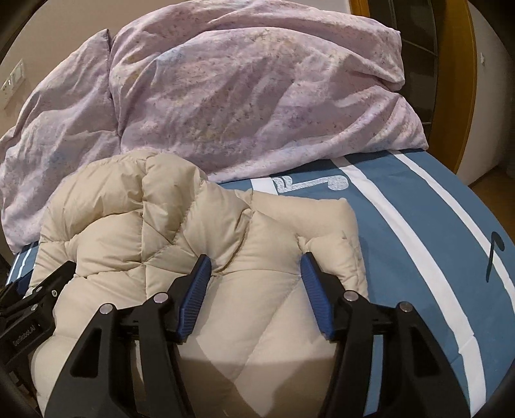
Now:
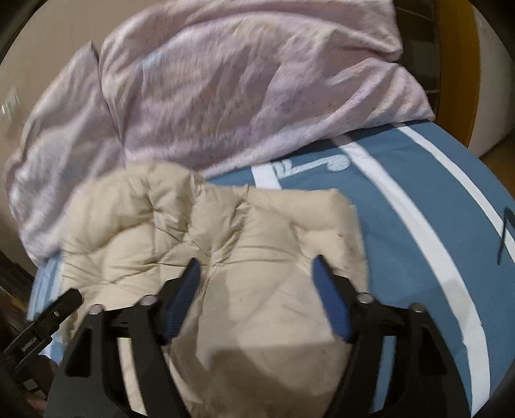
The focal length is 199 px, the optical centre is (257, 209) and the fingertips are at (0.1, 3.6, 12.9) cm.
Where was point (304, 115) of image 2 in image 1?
[309, 133]
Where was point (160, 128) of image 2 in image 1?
[163, 126]
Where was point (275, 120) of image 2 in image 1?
[281, 135]
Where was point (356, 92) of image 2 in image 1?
[360, 116]
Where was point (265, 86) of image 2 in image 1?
[276, 100]
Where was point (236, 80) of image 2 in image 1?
[249, 90]
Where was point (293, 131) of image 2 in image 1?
[297, 147]
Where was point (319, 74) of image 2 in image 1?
[329, 95]
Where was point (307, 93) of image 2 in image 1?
[315, 112]
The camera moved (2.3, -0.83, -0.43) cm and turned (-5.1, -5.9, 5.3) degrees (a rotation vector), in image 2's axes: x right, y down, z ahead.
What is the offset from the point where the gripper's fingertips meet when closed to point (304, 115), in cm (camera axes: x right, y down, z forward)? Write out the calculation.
In image 1: (309, 133)
Lens distortion: significant, but it mostly cancels in the depth
With the camera's turn undone = (309, 133) rotated by (5.1, 5.9, -5.3) degrees = (325, 103)
Parallax in x = 325 − 304 = 21 px
Pixels from centre = 325 − 257 = 68 px
Depth = (focal length × move right − pixels from centre × move ahead) / parallax = (199 × 2.3 − 68 × (-0.43)) / 21 = (457.7 − (-29.24)) / 21 = 486.94 / 21 = 23.2 cm
Right of the camera ≈ 6.2 cm
Down from the camera ≈ -12.2 cm
From the fingertips = (right, down, depth) − fingertips = (6.2, -12.2, 23.2) − (0.1, 3.6, 12.9) = (6.1, -15.8, 10.3) cm
Is that point where the fingertips would close? no
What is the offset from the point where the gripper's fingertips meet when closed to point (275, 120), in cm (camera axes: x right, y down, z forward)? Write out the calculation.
In image 1: (281, 135)
Lens distortion: small
With the camera's turn undone = (281, 135) rotated by (5.1, 5.9, -5.3) degrees = (295, 110)
Parallax in x = 295 − 275 = 20 px
Pixels from centre = 295 − 257 = 38 px
Depth = (focal length × move right − pixels from centre × move ahead) / parallax = (199 × 2.3 − 38 × (-0.43)) / 20 = (457.7 − (-16.34)) / 20 = 474.04 / 20 = 23.7 cm
Right of the camera ≈ 2.3 cm
Down from the camera ≈ -11.4 cm
From the fingertips = (right, down, depth) − fingertips = (2.3, -11.4, 23.7) − (0.1, 3.6, 12.9) = (2.2, -15.0, 10.8) cm
Is that point where the fingertips would close? no
